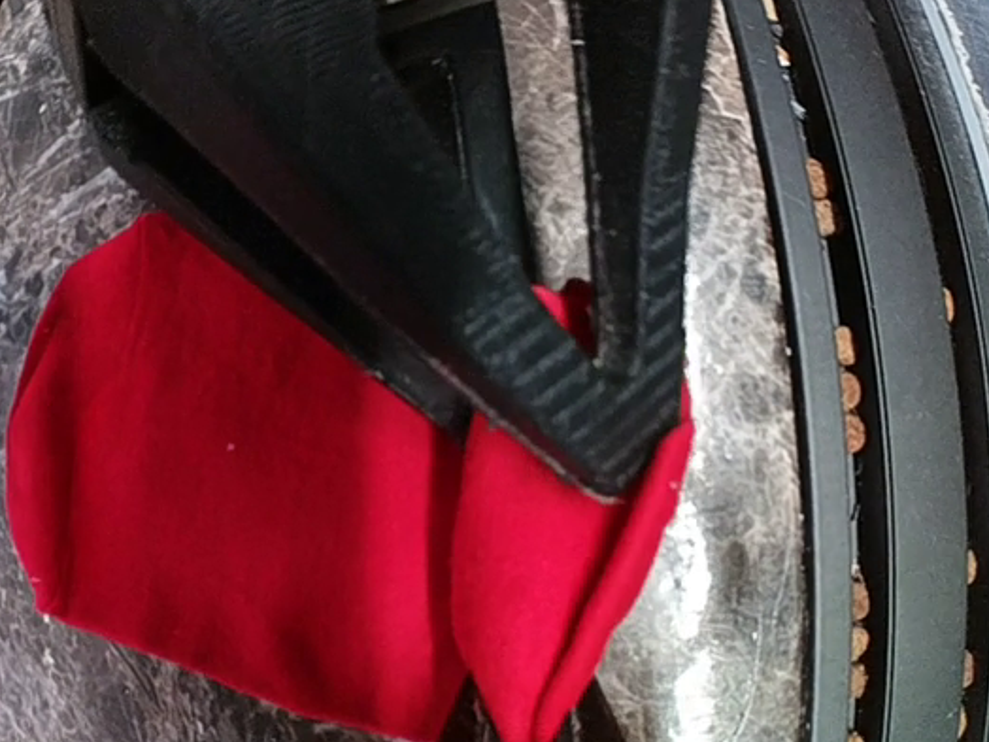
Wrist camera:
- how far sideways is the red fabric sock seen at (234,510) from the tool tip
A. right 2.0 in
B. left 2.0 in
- B
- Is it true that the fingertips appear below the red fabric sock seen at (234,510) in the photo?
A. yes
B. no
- A
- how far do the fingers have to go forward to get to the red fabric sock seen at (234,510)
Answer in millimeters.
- 21 mm
